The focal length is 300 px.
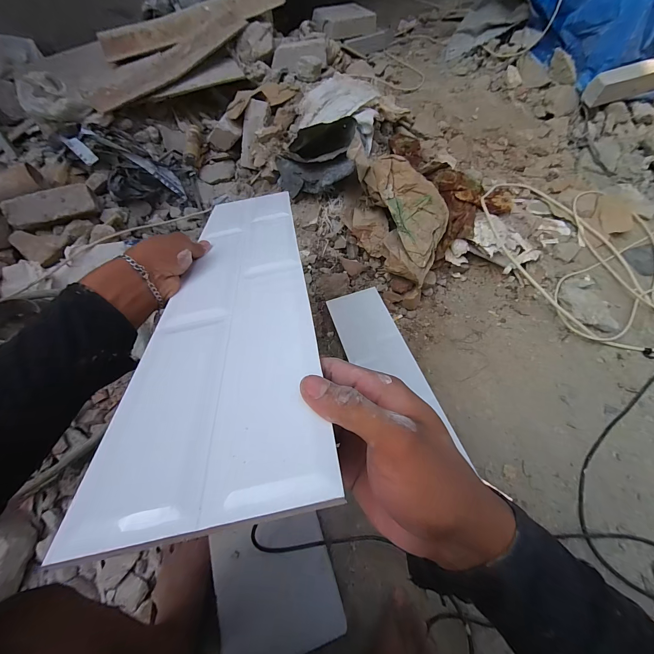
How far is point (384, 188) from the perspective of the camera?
2.717ft

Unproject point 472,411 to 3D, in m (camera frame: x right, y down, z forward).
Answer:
(0.337, 0.197, 0.706)

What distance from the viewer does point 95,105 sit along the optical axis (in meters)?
0.894

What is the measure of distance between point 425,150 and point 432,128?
11.5 centimetres

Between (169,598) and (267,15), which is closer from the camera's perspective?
(169,598)

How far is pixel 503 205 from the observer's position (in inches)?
35.73

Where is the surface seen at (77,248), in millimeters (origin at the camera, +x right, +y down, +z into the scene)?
(-637, -202, 778)

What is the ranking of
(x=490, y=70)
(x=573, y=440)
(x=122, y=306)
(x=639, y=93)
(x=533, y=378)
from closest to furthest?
(x=122, y=306), (x=573, y=440), (x=533, y=378), (x=639, y=93), (x=490, y=70)

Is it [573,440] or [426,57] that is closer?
[573,440]

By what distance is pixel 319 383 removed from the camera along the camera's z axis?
190 millimetres

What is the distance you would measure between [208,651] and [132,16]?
1917 millimetres

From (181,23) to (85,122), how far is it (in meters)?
0.495

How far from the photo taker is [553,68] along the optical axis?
3.515 feet

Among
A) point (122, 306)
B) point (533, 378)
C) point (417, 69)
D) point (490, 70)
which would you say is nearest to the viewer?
point (122, 306)

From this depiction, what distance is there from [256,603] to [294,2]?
7.361 ft

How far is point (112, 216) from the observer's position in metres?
0.850

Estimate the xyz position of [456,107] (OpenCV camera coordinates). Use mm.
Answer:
(476, -811, 1123)

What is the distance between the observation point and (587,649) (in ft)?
0.603

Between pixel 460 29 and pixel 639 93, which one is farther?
pixel 460 29

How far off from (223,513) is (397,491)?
88 mm

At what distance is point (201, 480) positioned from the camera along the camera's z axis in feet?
0.544

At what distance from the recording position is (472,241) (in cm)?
85.8

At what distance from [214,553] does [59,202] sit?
903mm
